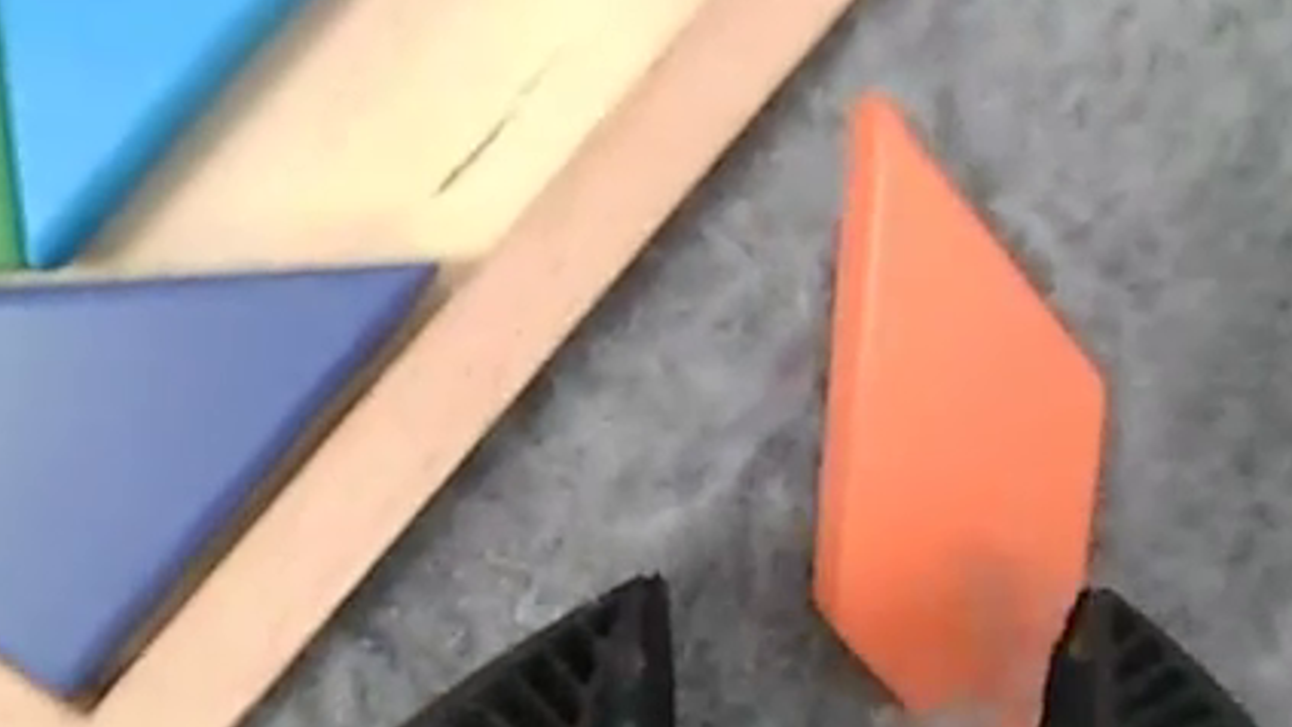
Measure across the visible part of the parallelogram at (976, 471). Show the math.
True size: about 2.9 cm
Edge pixels: (821, 459), (1101, 482)
Size in pixels = sqrt((1101 - 821)^2 + (482 - 459)^2) = 281 px
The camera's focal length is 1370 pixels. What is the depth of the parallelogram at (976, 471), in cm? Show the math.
Depth = focal length * true size / size in pixels = 1370 * 2.9 / 281 = 14.1 cm
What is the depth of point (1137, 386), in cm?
14.3
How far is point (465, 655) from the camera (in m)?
0.133
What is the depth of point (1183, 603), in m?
0.146
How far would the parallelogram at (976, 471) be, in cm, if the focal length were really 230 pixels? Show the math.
Depth = focal length * true size / size in pixels = 230 * 2.9 / 281 = 2.4 cm
